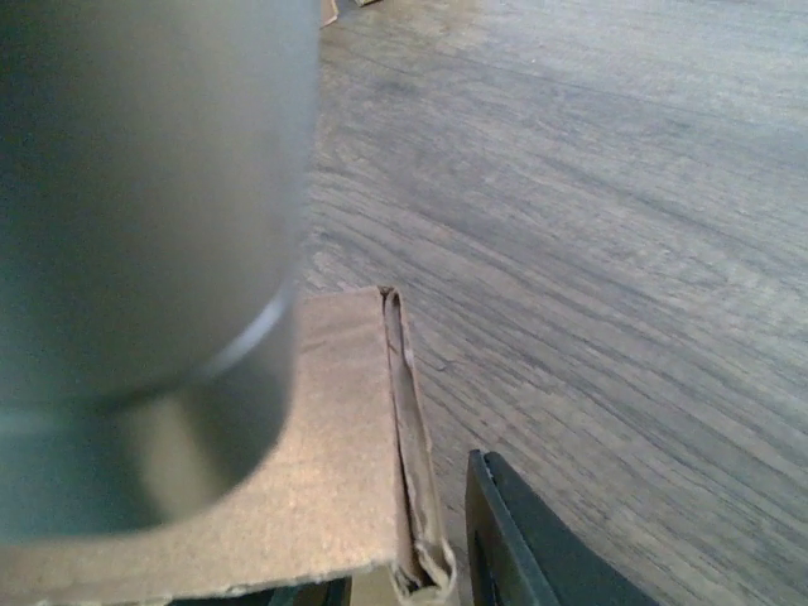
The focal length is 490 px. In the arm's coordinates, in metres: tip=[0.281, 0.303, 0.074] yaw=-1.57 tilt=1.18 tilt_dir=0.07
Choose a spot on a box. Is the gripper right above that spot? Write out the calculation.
Box: at (341, 501)
Going straight down, the gripper lands at: (409, 480)
Gap right in the image ≈ -0.002 m
Gap up in the image ≈ -0.017 m
Image right, in the arm's axes = (cos(yaw), sin(yaw)) = (cos(-1.57), sin(-1.57)) = (0.001, -1.000)
Image up, in the arm's axes = (-sin(yaw), cos(yaw)) = (1.000, 0.001)
Move = gap right · image right + gap up · image up = -0.002 · (0.001, -1.000) + (-0.017) · (1.000, 0.001) = (-0.017, 0.002) m
Goal = tip + move = (0.281, 0.303) + (-0.017, 0.002) = (0.264, 0.305) m
Distance to move = √((-0.017)² + 0.002²) = 0.017 m
Lined up (within 0.02 m)? 0.017 < 0.02, so yes
